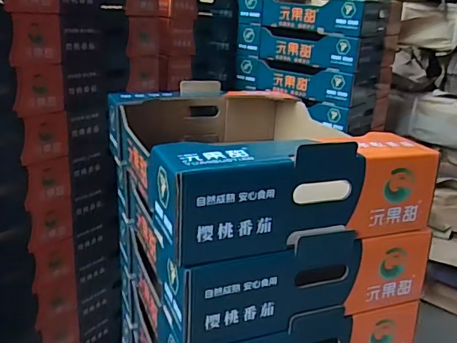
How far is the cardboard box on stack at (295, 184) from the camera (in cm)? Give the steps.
Edges: (141, 197), (438, 151)
Physical size ≈ 38.4 cm
Size in the image = √((438 − 141)² + (197 − 151)²) = 301 px
Focal length ≈ 480 px
Depth = focal length × physical size / size in the image = 480 × 38.4 / 301 = 61.2 cm
